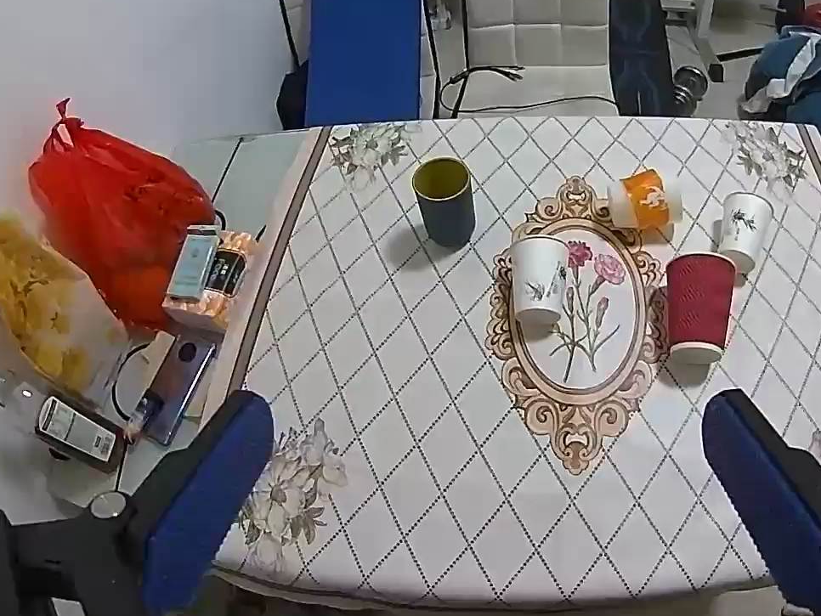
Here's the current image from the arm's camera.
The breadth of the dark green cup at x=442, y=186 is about 0.065 m.
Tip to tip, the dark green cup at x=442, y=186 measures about 0.121 m.
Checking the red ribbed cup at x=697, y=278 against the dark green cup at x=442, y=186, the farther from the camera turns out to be the dark green cup.
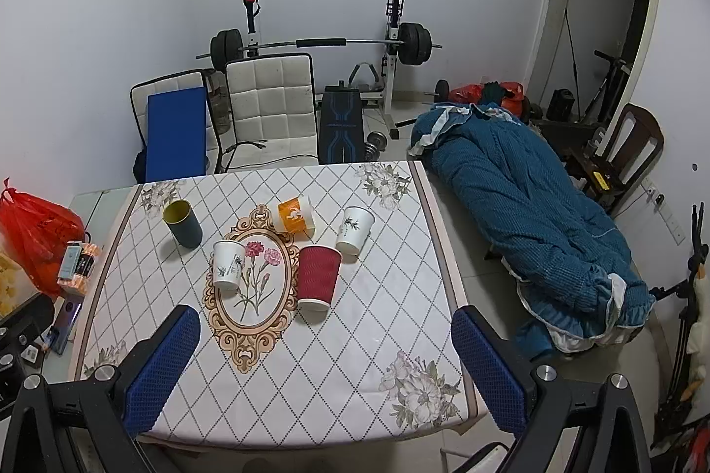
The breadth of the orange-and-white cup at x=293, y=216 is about 0.093 m.
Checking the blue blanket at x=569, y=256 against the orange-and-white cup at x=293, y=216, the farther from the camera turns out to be the blue blanket.
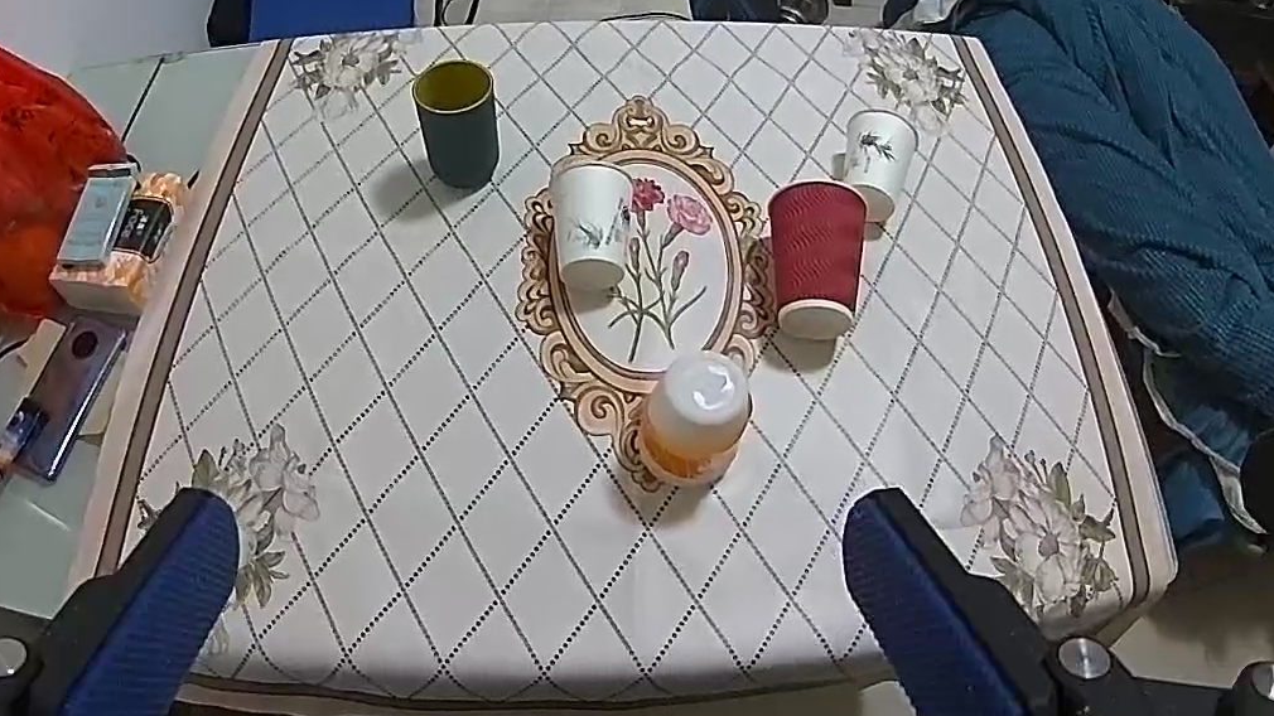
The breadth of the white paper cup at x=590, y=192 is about 0.063 m.
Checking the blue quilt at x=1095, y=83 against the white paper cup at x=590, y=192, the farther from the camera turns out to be the blue quilt.
